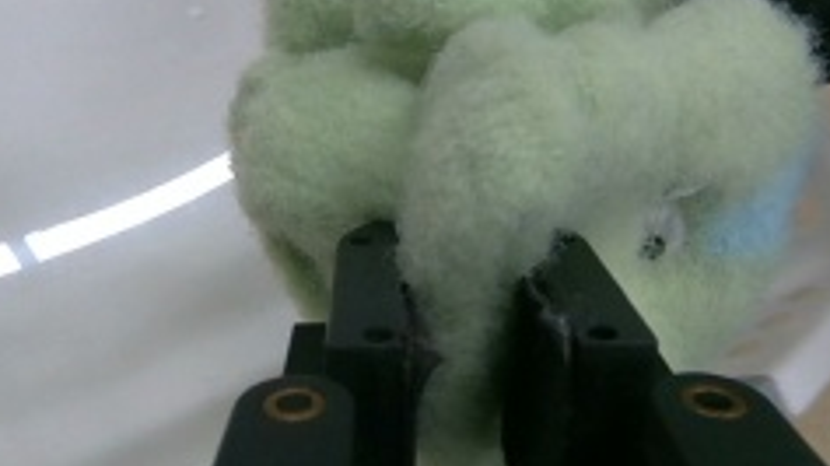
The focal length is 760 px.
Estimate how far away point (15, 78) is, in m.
0.183
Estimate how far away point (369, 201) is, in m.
0.095
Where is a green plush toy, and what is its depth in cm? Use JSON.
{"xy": [534, 78], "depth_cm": 8.2}
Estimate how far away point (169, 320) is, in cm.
18.2
